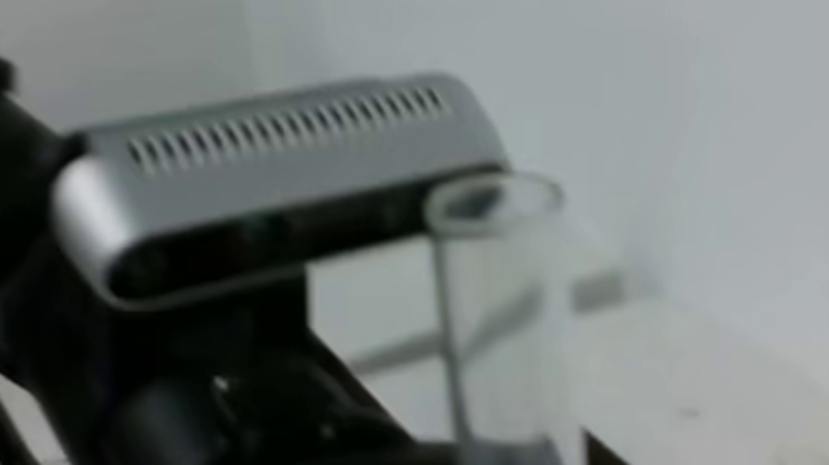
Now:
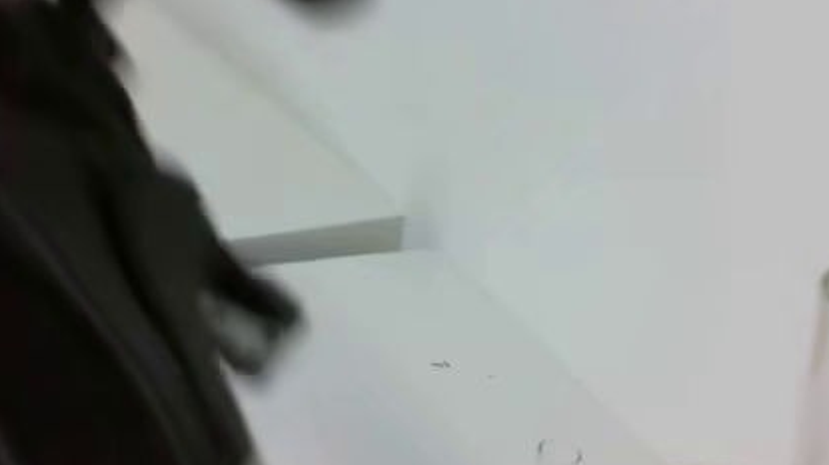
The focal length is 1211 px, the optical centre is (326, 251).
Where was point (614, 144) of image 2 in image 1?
[821, 137]
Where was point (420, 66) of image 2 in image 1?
[601, 110]
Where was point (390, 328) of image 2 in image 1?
[622, 380]
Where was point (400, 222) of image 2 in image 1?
[616, 273]
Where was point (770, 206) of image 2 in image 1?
out of view
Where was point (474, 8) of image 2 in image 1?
[642, 37]
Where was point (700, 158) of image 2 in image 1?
out of view
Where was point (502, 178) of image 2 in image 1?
[710, 202]
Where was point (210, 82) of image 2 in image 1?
hidden
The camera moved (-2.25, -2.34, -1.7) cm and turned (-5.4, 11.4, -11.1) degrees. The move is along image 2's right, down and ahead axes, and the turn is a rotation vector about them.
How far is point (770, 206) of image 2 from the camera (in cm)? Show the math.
Match in image 1: out of view, so can't triangulate
Depth by eye ≈ 61.1 cm
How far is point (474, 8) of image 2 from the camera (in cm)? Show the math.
Match in image 1: (642, 37)
Lens distortion: small
With the camera's turn undone = (642, 37) rotated by (5.4, -11.4, 11.1) degrees = (444, -32)
Disparity in y = -32 - 8 = -40 px
Pixels from centre = -32 - 251 = -283 px
Depth = (focal length · move down - pixels from centre · move ahead) / disparity = (1211 · (-2.34) - (-283) · (-1.7)) / (-40) = (-2833.74 - 481.1) / (-40) = -3314.84 / (-40) = 82.9 cm
